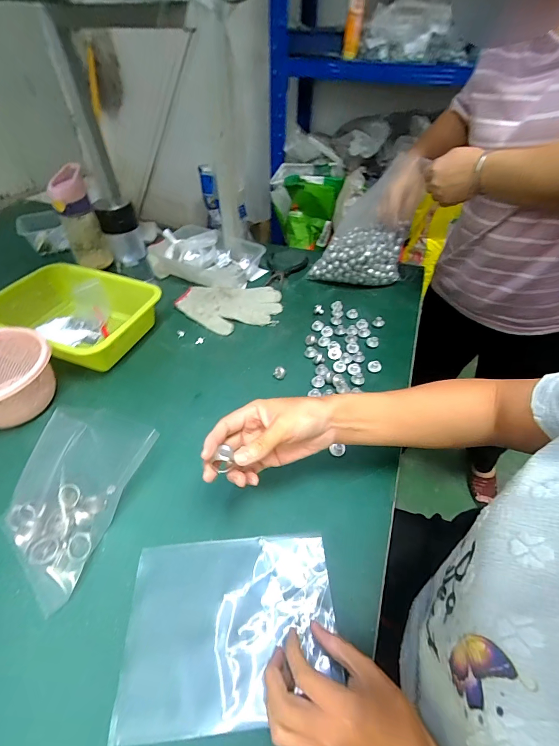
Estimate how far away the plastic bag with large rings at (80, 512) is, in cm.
41.9
